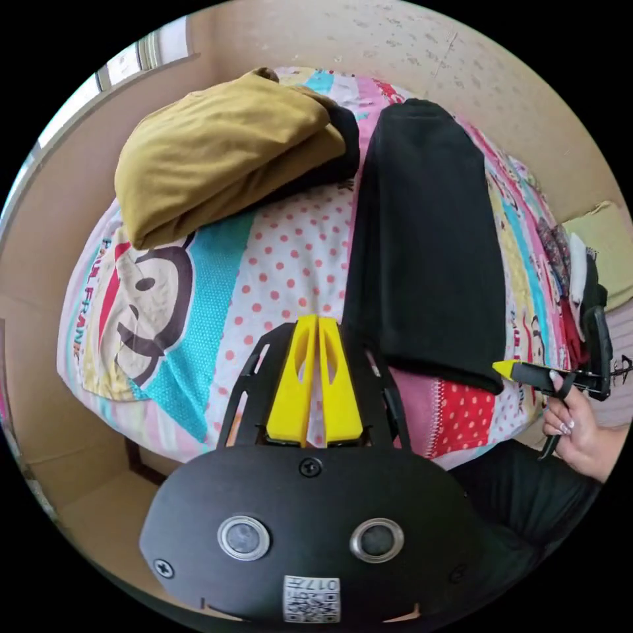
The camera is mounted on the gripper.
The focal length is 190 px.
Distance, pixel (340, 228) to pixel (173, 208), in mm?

217 mm

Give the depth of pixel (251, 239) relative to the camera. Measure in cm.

22.4 cm

